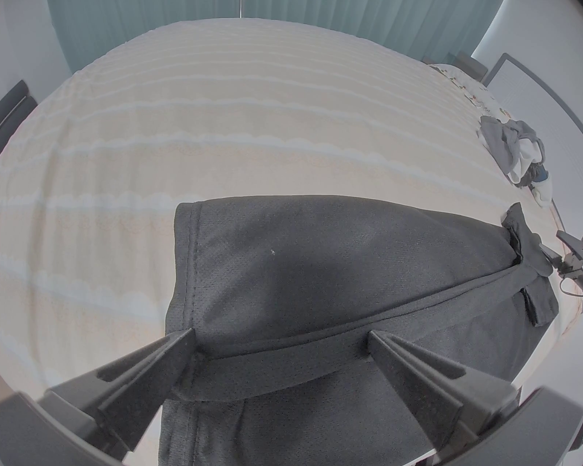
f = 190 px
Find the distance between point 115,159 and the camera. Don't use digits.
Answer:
fourteen centimetres
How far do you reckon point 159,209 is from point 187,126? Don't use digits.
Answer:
eleven centimetres
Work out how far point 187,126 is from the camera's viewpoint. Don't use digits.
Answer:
seventeen centimetres
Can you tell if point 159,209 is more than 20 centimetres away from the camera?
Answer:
no
